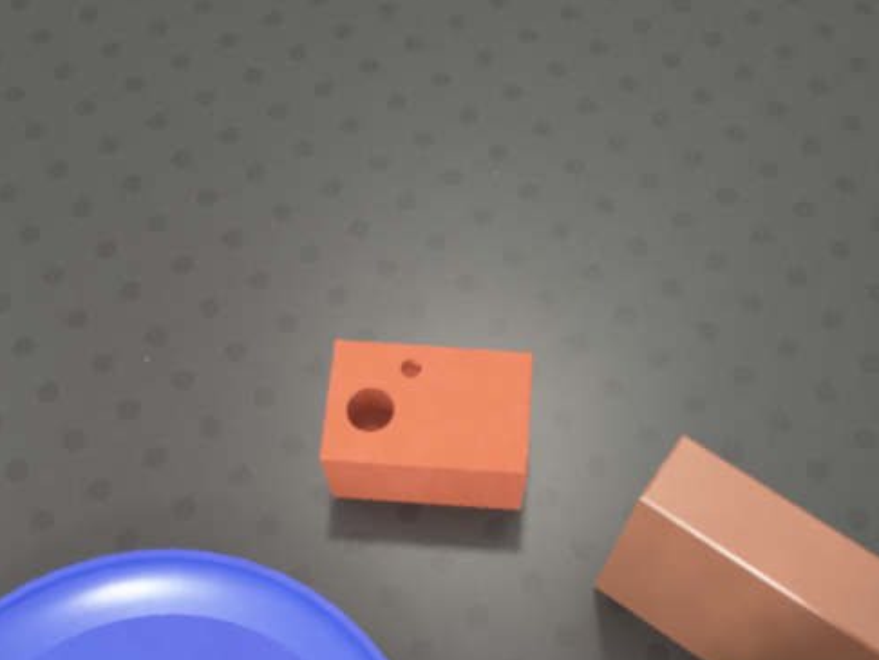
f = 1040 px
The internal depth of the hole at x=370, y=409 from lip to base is 17 millimetres.
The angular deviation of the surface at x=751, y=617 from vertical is 0 deg.
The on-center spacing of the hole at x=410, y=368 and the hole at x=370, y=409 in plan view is 19 millimetres.
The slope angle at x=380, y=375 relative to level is 0 deg.
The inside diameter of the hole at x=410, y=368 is 7 millimetres.
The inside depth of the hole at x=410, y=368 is 4 millimetres.
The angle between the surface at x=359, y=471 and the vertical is 1 deg.
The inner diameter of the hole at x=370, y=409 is 16 millimetres.
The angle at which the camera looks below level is 63 deg.
